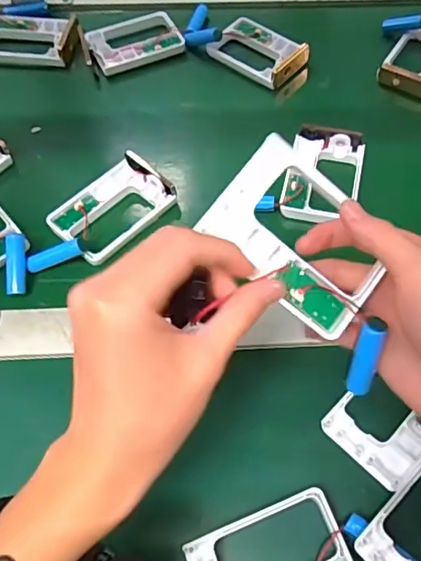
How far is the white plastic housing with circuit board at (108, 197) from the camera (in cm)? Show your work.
Edges: (64, 241), (152, 167)
Physical size ≈ 10.3 cm
Apparent size = √((152 − 64)² + (241 − 167)²) = 115 px
Focal length ≈ 530 px
Distance from the camera = focal length × physical size ÷ apparent size = 530 × 10.3 ÷ 115 = 47.5 cm
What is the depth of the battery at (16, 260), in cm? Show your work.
Edges: (15, 233), (16, 295)
Physical size ≈ 5.0 cm
Apparent size = √((16 − 15)² + (295 − 233)²) = 62 px
Distance from the camera = focal length × physical size ÷ apparent size = 530 × 5.0 ÷ 62 = 42.7 cm
